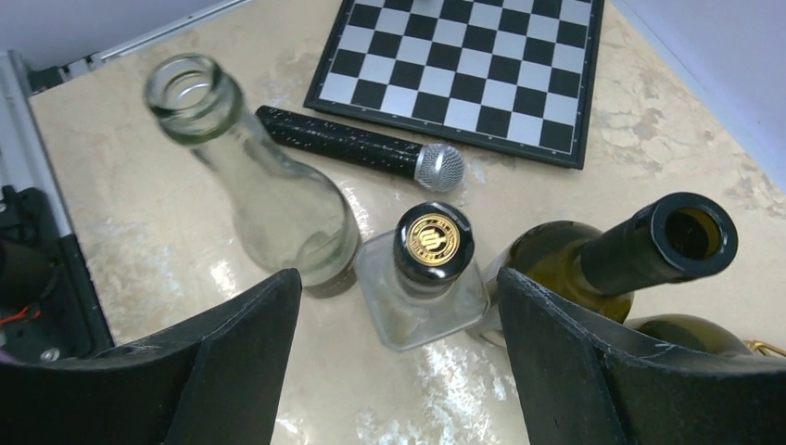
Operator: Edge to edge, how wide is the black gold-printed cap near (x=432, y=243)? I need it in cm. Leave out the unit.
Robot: 2.8
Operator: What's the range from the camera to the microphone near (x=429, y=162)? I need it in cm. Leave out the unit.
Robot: 40.4
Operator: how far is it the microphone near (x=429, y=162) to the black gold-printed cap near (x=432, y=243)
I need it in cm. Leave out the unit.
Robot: 27.3
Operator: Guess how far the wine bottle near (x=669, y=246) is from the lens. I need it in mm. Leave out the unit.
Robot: 129
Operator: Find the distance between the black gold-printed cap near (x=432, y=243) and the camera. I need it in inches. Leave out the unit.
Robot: 5.5
